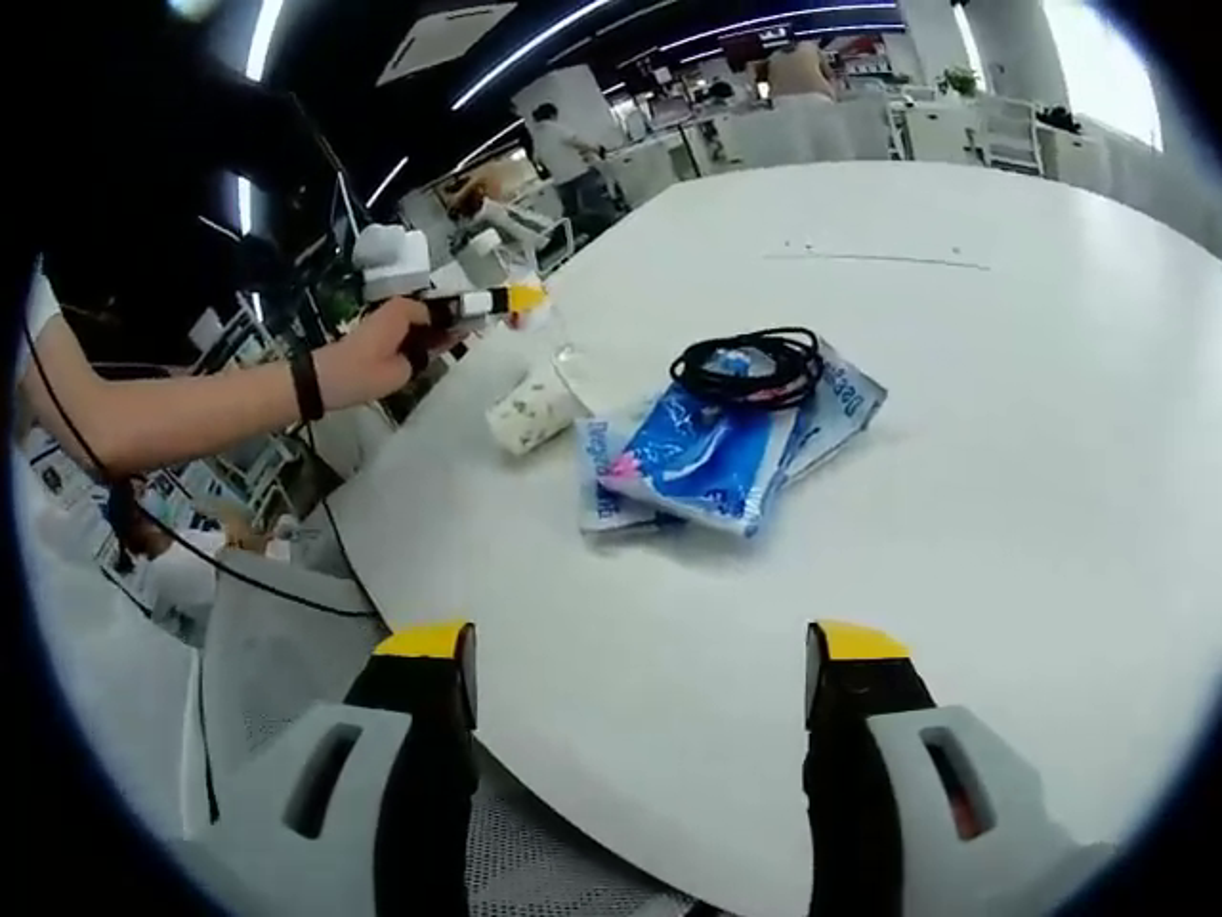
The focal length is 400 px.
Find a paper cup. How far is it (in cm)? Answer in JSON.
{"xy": [541, 409], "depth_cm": 32.5}
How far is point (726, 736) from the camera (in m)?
0.15
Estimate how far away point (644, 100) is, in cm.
271.3
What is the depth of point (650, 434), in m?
0.29
